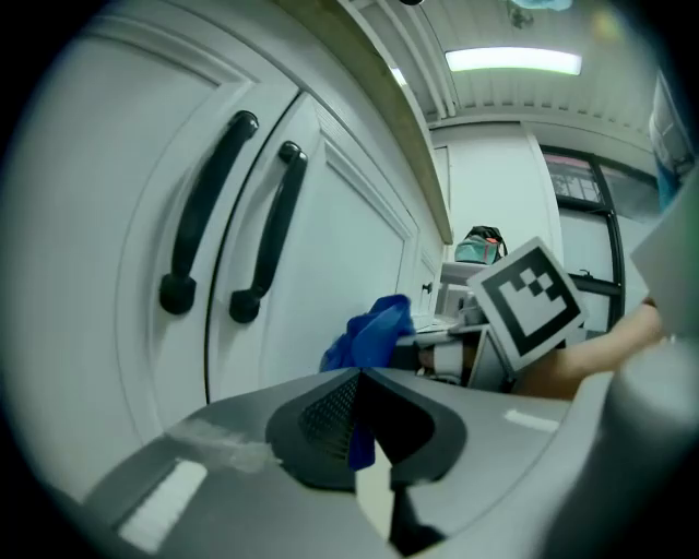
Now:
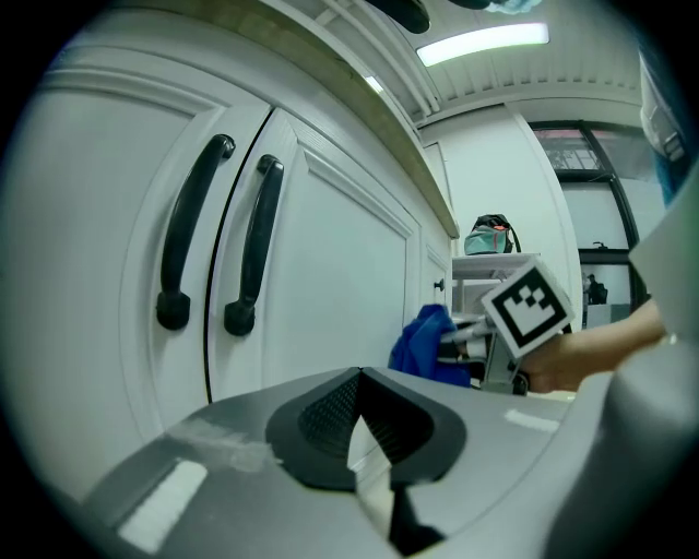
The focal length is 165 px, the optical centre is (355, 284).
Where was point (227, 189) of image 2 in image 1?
[245, 170]
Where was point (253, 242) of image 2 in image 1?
[272, 234]
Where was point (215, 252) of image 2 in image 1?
[226, 236]
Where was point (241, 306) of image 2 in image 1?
[251, 294]
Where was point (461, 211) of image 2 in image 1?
[457, 219]
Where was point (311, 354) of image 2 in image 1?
[307, 344]
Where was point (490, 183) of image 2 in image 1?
[490, 196]
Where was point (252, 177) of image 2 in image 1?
[273, 162]
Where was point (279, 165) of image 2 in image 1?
[302, 155]
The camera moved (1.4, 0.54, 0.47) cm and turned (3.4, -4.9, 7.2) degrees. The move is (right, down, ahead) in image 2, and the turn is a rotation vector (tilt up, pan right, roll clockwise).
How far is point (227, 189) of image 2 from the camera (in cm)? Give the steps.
In image 1: (245, 170)
Lens distortion: too large to triangulate
Depth by eye ≈ 8.0 cm
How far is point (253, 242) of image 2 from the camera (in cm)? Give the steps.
In image 1: (272, 234)
Lens distortion: too large to triangulate
Depth by eye ≈ 7.2 cm
